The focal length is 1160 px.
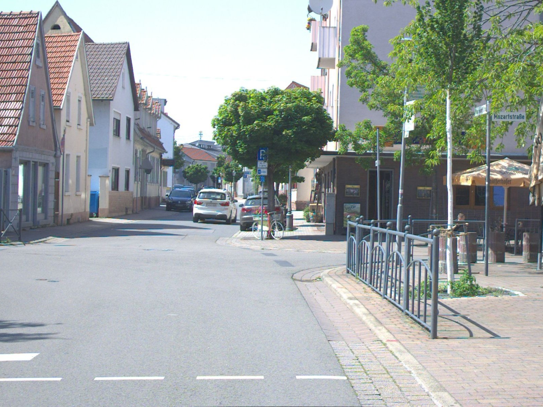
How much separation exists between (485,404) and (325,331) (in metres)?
4.26

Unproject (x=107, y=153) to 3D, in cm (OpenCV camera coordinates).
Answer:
(-815, -246, 5790)

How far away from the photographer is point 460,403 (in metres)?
7.94

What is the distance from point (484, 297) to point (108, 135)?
4420cm

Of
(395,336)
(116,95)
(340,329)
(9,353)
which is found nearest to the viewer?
(9,353)

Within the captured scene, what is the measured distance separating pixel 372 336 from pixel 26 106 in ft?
94.4

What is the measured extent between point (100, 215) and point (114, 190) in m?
5.02

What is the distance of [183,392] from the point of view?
8273 millimetres

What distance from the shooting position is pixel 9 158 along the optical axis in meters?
38.1

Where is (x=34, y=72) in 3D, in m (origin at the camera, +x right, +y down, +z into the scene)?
(-8.08, -4.42, 39.63)

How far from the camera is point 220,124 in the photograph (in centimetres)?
3896

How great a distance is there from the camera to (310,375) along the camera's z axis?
903 centimetres

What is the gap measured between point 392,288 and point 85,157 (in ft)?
108

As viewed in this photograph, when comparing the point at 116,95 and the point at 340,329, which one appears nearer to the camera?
the point at 340,329

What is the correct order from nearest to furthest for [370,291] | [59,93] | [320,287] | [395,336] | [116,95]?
[395,336]
[370,291]
[320,287]
[59,93]
[116,95]

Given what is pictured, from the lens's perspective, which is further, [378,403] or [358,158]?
[358,158]

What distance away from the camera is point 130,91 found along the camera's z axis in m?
60.4

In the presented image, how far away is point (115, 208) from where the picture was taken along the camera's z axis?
57.0 metres

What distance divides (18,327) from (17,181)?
25327 mm

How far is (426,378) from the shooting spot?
9066 mm

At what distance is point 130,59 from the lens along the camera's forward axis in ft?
198

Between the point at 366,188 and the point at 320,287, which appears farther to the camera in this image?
the point at 366,188

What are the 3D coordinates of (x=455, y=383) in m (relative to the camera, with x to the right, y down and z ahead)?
(1.38, 1.34, 8.74)
